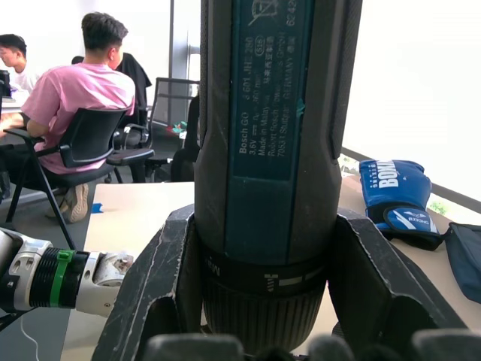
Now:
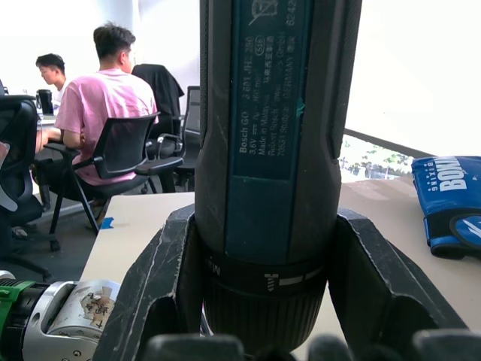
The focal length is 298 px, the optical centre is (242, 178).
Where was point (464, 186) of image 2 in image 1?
[397, 184]
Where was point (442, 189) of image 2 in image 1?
[380, 186]
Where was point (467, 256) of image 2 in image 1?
[395, 238]
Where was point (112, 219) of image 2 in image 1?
[100, 205]
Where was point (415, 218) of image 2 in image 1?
[359, 209]
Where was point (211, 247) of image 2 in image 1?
on the gripper
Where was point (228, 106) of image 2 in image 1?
on the gripper
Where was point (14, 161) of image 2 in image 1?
out of view
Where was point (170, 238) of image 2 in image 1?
on the gripper
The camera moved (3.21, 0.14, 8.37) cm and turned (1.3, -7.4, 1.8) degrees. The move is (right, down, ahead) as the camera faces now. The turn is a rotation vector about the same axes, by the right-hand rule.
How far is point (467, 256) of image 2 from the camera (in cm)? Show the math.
Match in image 1: (395, 238)
Lens distortion: small
Without the rotation = (395, 238) rotated by (-1.3, 7.4, -1.8) degrees = (450, 244)
Disparity in x = 450 - 467 = -17 px
Pixels from centre = 450 - 242 = 208 px
Depth = (focal length * move right - pixels from centre * move ahead) / disparity = (298 * 3.21 - 208 * 8.37) / (-17) = (956.58 - 1740.96) / (-17) = -784.38 / (-17) = 46.1 cm
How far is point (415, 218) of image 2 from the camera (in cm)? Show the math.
Match in image 1: (359, 209)
Lens distortion: small
Without the rotation = (359, 209) rotated by (-1.3, 7.4, -1.8) degrees = (408, 213)
Disparity in x = 408 - 415 = -7 px, too small to triangulate
Depth by eye: about 56.5 cm
